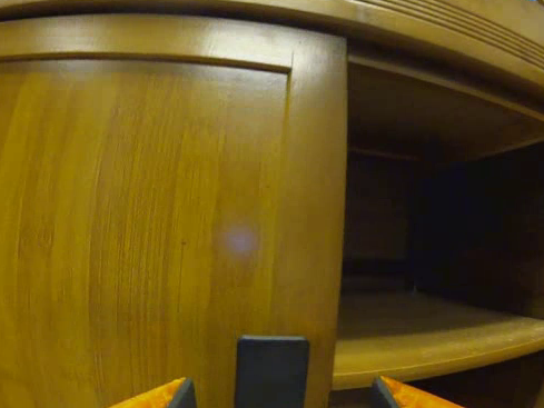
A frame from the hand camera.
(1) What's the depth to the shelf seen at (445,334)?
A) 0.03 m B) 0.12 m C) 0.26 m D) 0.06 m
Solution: C) 0.26 m
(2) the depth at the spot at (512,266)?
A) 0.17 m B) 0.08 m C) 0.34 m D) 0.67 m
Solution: C) 0.34 m
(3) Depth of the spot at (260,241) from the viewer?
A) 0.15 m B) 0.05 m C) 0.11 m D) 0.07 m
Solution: A) 0.15 m
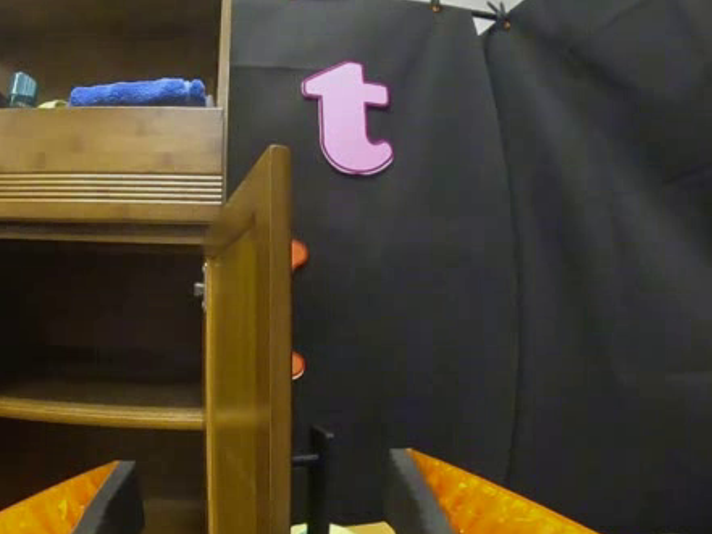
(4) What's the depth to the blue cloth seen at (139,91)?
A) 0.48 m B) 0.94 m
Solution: A) 0.48 m
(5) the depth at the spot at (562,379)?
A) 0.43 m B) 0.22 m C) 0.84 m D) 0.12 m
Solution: C) 0.84 m
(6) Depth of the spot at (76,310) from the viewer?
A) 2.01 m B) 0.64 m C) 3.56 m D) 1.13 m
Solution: B) 0.64 m
